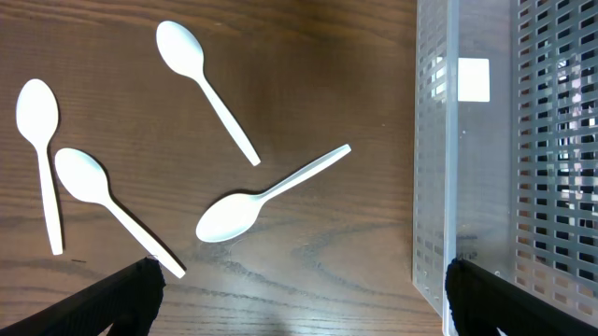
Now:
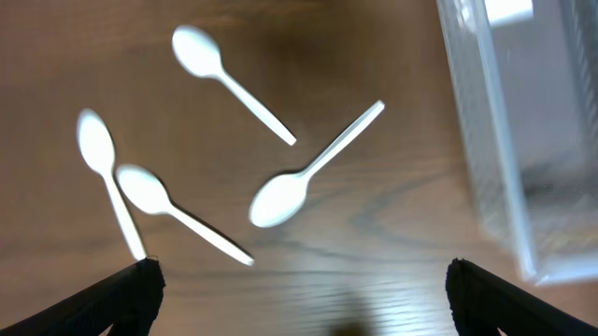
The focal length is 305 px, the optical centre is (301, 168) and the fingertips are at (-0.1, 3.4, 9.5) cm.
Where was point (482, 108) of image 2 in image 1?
[435, 174]
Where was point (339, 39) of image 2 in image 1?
[323, 78]
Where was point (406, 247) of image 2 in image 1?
[342, 288]
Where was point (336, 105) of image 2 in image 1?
[307, 137]
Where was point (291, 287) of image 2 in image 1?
[218, 309]
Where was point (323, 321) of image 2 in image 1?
out of view
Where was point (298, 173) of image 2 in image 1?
[256, 195]
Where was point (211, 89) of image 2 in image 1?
[186, 89]
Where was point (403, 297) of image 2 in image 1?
out of view
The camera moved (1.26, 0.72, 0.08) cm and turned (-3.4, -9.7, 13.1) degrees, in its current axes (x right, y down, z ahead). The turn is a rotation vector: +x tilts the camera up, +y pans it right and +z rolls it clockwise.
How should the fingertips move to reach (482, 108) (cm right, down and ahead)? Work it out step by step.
Same point in image 1: (435, 174)
Lens distortion: small, but the point shifts too little to triangulate reliably
Depth by eye ≈ 28.0 cm
Right of the camera ≈ 16.8 cm
Down from the camera ≈ -5.6 cm
Offset = (right, down, depth) - fingertips = (16.8, -5.6, 28.0) - (-0.1, 3.4, 9.5) = (16.9, -9.0, 18.5) cm
Would the fingertips close on that exact spot? no
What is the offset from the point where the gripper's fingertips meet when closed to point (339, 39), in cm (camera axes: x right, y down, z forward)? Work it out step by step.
Same point in image 1: (323, 78)
Lens distortion: small
With the camera's turn undone = (323, 78) rotated by (3.4, 9.7, -13.1) degrees = (352, 47)
Parallax in x = 352 - 339 = 13 px
Pixels from centre = 352 - 301 = 51 px
Depth = (focal length × move right - pixels from centre × move ahead) / parallax = (305 × 1.26 - 51 × 0.08) / 13 = (384.3 - 4.08) / 13 = 380.22 / 13 = 29.2 cm
Right of the camera = (x - centre x) × depth / focal length = (339 - 301) × 29.2 / 305 = 3.6 cm
Down from the camera = (y - centre y) × depth / focal length = (39 - 168) × 29.2 / 305 = -12.4 cm
Offset = (right, down, depth) - fingertips = (3.6, -12.4, 29.2) - (-0.1, 3.4, 9.5) = (3.7, -15.8, 19.7) cm
Would the fingertips close on that exact spot? no
